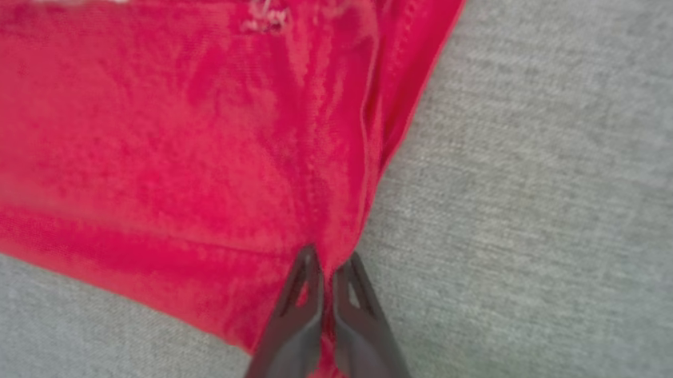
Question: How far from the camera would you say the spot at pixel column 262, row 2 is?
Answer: About 90 mm from the camera.

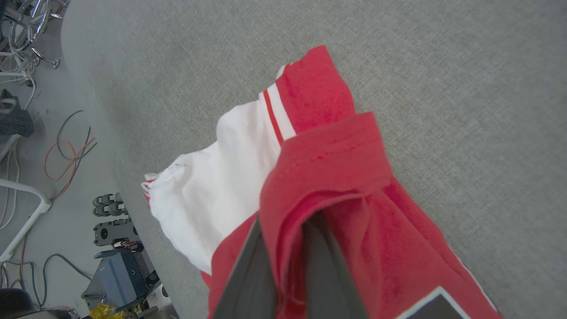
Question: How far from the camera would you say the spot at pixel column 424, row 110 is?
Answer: About 135 mm from the camera.

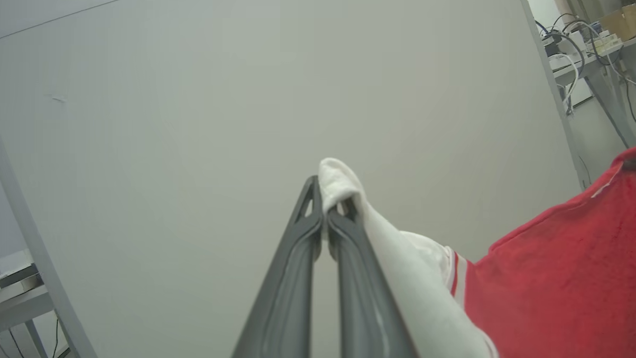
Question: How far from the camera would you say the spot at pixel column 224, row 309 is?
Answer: About 497 mm from the camera.

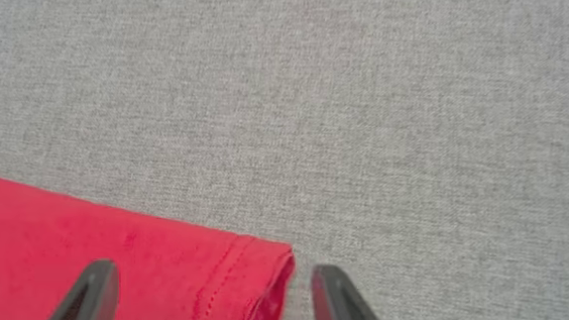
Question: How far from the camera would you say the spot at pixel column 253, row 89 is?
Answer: About 212 mm from the camera.

